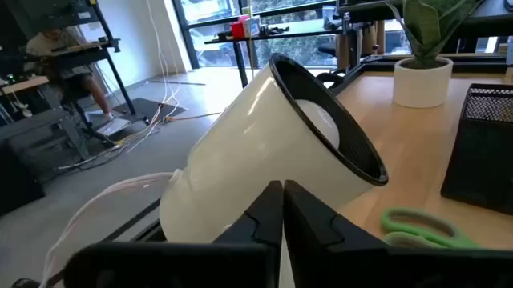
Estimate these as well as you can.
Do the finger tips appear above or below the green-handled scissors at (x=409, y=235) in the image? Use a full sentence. The finger tips appear above the green-handled scissors at (x=409, y=235) in the image.
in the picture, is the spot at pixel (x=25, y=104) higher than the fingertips Yes.
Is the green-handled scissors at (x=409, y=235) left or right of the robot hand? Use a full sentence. The green-handled scissors at (x=409, y=235) is positioned to the gripper's right.
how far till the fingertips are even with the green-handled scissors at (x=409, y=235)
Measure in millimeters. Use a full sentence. The forward distance from the fingertips along the gripper's pointing direction to the green-handled scissors at (x=409, y=235) is 113mm.
